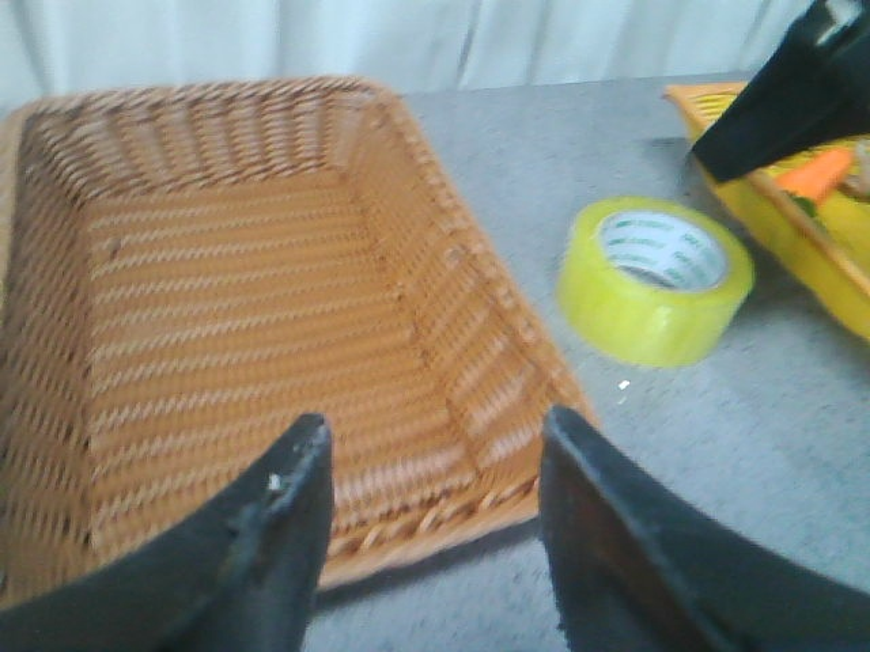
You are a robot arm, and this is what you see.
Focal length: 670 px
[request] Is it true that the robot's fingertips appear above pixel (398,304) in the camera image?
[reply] No.
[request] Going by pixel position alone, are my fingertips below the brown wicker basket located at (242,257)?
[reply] Yes.
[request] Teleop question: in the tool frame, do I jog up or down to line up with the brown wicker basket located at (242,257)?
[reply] It's down.
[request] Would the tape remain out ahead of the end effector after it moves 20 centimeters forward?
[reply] Yes
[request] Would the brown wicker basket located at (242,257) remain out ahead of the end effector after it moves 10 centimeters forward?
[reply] Yes
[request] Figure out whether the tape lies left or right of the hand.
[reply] The tape? right.
